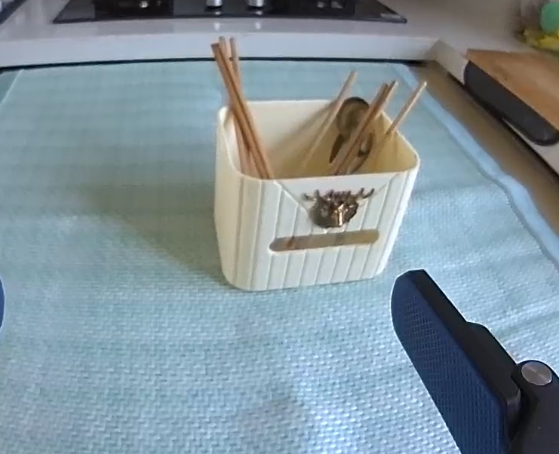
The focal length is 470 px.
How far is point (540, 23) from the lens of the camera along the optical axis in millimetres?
863

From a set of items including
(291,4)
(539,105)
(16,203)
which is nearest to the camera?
(16,203)

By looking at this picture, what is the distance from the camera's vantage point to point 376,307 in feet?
1.359

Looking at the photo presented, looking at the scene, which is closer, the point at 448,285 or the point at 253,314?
the point at 253,314

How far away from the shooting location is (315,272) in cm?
41.5

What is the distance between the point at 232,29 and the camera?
78.5 cm

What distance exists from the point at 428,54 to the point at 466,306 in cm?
62.6

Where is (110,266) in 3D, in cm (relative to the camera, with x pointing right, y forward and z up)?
(-15.6, 41.7, -4.0)

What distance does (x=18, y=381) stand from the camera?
0.310m

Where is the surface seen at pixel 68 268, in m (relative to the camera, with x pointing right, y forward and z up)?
(-0.195, 0.406, -0.044)

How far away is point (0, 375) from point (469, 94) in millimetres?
833

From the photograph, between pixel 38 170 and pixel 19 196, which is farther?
pixel 38 170

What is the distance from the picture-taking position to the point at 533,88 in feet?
2.132

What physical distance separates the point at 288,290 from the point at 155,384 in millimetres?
149

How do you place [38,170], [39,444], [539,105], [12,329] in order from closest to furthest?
[39,444] < [12,329] < [38,170] < [539,105]

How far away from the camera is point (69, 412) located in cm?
30.1

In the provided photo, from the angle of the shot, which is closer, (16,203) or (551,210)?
(16,203)

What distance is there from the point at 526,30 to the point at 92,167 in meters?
0.984

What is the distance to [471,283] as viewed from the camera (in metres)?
0.448

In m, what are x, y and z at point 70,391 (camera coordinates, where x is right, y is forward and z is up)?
(-0.150, 0.315, -0.132)

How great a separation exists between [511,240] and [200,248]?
1.161 feet

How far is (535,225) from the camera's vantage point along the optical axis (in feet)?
1.714

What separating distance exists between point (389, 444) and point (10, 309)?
329 mm
